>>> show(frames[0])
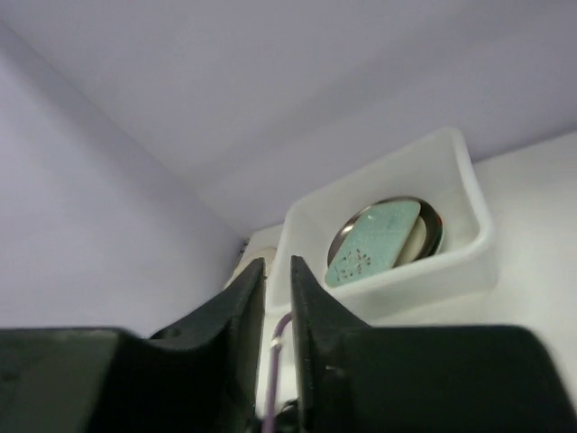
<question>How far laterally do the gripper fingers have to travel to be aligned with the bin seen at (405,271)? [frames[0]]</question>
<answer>15.9 cm right</answer>
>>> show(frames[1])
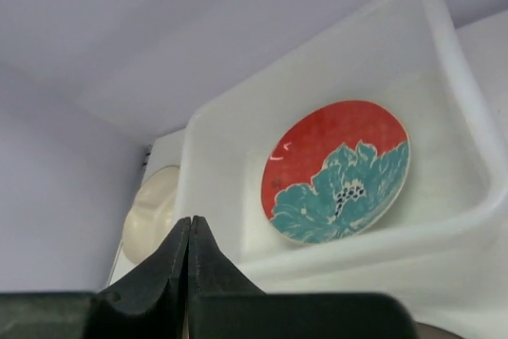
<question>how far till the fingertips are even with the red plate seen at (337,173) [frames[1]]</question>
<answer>23.9 cm</answer>
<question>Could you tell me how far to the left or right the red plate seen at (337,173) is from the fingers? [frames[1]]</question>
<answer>18.0 cm right</answer>
